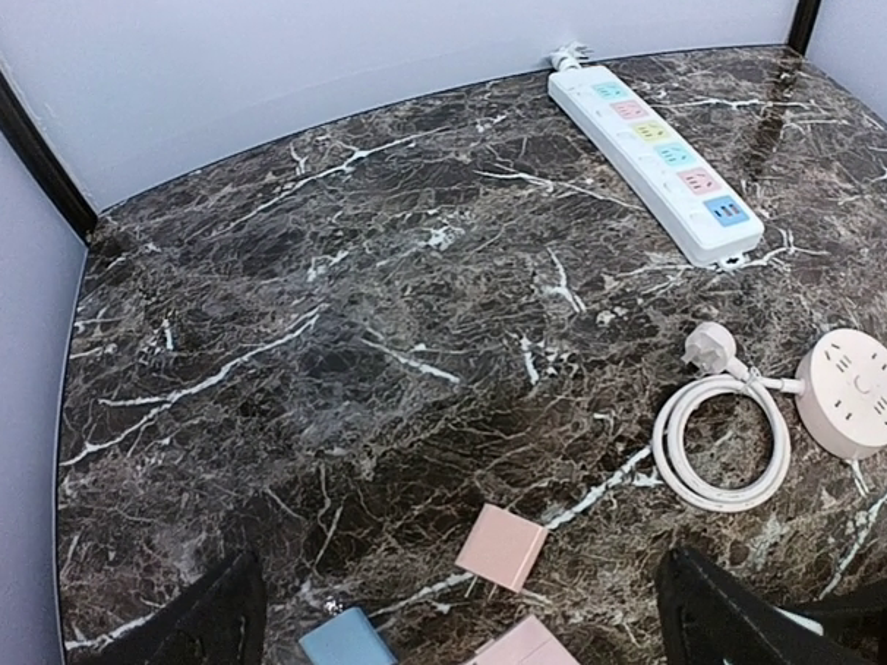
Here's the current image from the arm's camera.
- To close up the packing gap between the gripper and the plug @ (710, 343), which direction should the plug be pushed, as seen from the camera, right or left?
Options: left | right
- left
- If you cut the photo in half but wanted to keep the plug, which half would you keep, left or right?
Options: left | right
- right
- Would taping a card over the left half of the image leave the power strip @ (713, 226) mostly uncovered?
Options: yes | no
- yes
